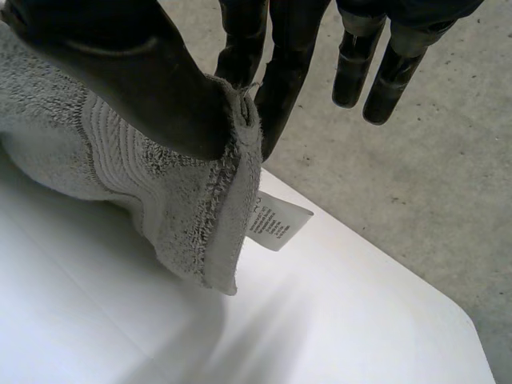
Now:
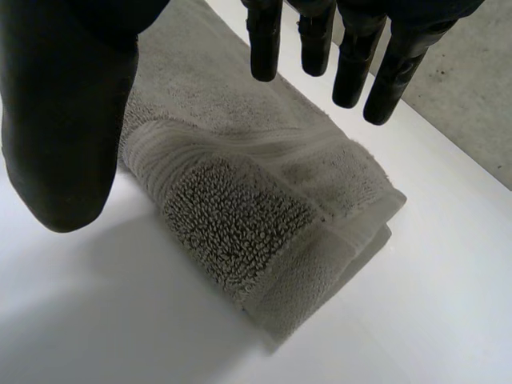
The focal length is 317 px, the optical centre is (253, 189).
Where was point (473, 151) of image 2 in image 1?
[343, 218]
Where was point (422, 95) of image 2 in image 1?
[296, 176]
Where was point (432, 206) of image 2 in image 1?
[299, 285]
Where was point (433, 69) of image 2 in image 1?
[300, 156]
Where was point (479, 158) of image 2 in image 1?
[348, 222]
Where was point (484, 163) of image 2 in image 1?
[353, 226]
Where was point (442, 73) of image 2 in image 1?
[308, 159]
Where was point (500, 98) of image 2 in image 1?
[351, 175]
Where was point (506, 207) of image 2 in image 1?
[369, 265]
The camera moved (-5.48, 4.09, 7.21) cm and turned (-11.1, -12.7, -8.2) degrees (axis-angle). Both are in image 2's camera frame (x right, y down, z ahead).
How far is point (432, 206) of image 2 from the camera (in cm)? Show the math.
Match in image 1: (299, 285)
Lens distortion: small
With the camera's turn undone = (299, 285) rotated by (11.1, 12.7, 8.2) degrees = (360, 235)
Shift in x = 360 - 432 = -72 px
Pixels from centre = 360 - 253 = 107 px
Depth = (focal length * move right - pixels from centre * move ahead) / shift = (317 * (-5.48) - 107 * 7.21) / (-72) = (-1737.16 - 771.47) / (-72) = -2508.63 / (-72) = 34.8 cm
